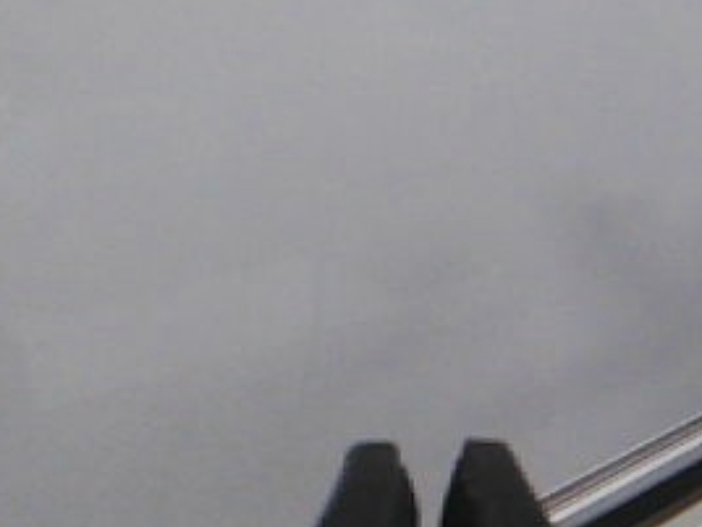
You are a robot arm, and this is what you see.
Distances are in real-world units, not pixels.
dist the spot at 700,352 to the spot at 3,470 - 29.6 centimeters
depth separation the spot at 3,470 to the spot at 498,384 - 11.4 centimeters
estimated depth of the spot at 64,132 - 30.9 centimeters
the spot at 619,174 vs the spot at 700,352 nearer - the spot at 619,174
